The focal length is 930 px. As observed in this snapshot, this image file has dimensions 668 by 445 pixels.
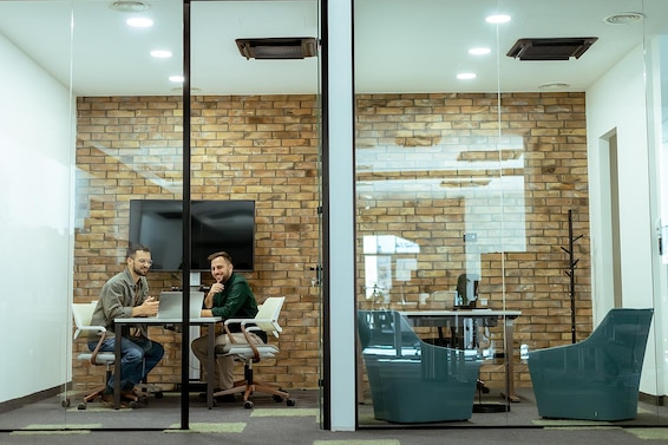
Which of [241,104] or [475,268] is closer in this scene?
[475,268]

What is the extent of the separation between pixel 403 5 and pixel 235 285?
114 inches

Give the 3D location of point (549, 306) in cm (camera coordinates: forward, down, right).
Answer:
(603, 55, 140)

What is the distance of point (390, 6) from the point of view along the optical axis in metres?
6.28

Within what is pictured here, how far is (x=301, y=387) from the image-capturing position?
8891mm

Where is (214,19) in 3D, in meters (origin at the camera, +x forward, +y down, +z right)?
(6.67, -1.47, -0.87)

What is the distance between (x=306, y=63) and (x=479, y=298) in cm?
265

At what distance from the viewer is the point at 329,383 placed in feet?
20.0

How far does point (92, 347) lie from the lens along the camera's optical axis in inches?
239

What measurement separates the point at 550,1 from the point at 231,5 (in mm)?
2187

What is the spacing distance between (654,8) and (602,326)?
218 centimetres

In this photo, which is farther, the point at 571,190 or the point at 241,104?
the point at 241,104

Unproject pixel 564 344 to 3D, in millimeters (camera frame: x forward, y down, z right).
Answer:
(6051, 793, 1506)

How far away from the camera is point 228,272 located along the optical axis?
8.54m

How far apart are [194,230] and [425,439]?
4.60 m

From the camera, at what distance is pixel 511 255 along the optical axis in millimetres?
6033

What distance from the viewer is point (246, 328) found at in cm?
784

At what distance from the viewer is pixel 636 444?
5424mm

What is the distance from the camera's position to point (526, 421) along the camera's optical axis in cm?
606

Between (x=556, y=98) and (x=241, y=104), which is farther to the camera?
(x=241, y=104)

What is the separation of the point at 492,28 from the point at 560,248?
154 cm
